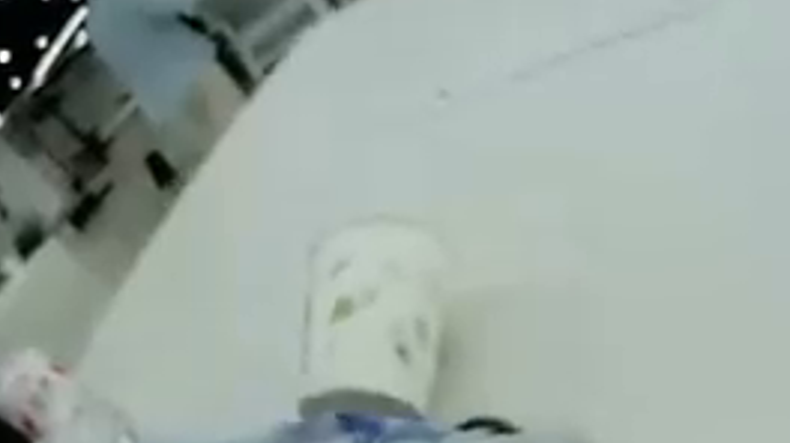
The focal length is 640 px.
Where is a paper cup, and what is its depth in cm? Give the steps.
Pixel: (375, 309)
Edges: (310, 315), (441, 325)
Size in the image = sqrt((441 - 310)^2 + (325 - 315)^2) = 131 px
Real size ≈ 5.4 cm
Distance = focal length * real size / size in the image = 640 * 5.4 / 131 = 26.4 cm
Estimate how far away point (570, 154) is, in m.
0.332
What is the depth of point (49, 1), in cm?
407.0
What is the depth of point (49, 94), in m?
4.266
